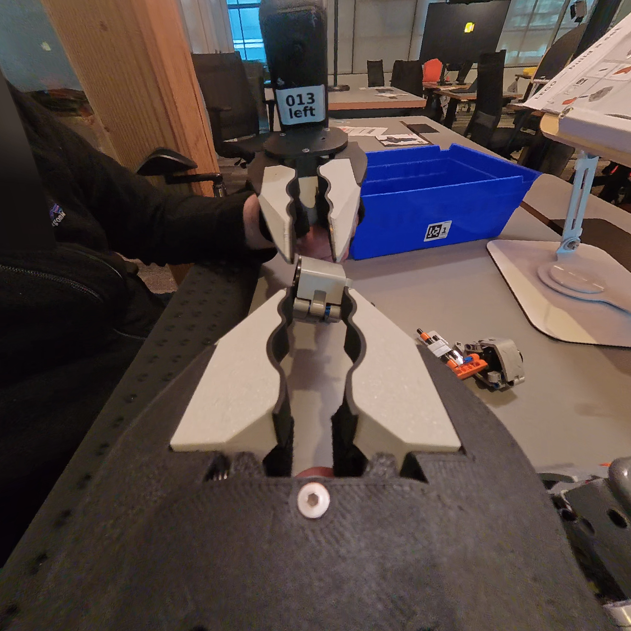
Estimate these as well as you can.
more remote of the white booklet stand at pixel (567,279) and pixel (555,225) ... pixel (555,225)
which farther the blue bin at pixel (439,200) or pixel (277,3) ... the blue bin at pixel (439,200)
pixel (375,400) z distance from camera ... 7.3 centimeters
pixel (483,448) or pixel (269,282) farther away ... pixel (269,282)
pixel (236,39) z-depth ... 479.3 centimeters
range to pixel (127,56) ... 49.3 centimeters
